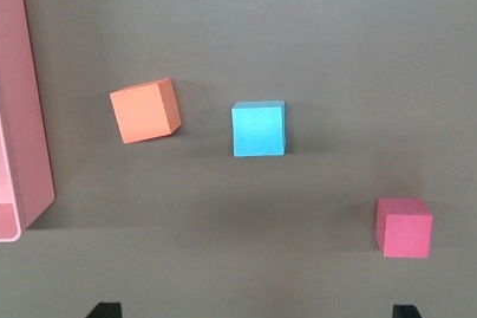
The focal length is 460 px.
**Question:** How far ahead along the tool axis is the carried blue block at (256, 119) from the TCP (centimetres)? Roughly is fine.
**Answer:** 38 cm.

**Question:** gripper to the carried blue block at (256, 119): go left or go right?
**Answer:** Left.

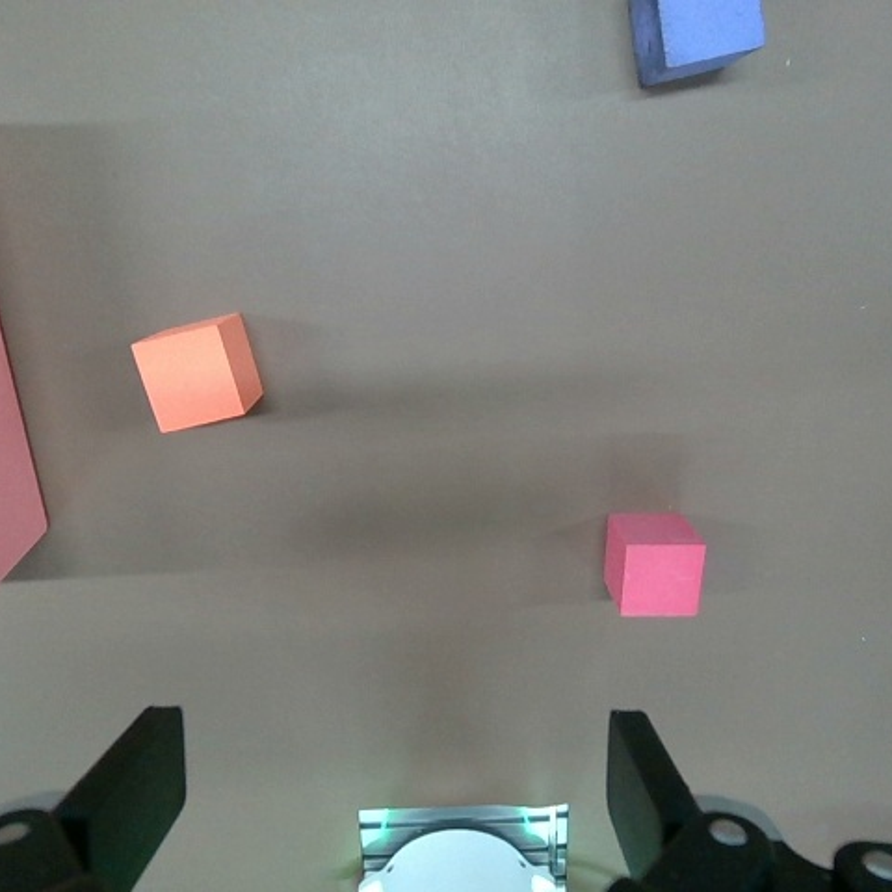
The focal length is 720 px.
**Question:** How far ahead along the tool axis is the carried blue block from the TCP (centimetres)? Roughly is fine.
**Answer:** 28 cm.

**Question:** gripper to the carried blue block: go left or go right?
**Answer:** Right.

